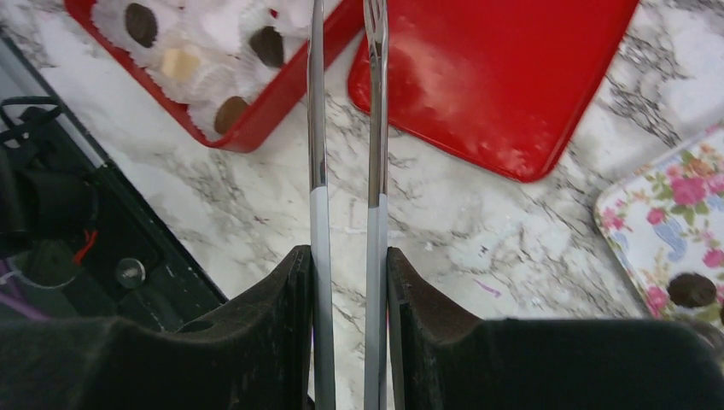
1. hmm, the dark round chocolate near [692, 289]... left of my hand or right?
right
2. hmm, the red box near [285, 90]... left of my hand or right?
left
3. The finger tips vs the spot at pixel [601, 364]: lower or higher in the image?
Higher.
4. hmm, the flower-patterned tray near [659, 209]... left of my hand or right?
right
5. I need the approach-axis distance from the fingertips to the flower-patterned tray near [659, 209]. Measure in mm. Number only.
105
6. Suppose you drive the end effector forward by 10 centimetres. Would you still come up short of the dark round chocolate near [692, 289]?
No.
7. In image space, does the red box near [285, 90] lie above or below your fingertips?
Above.
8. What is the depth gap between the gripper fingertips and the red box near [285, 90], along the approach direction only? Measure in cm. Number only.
17.6
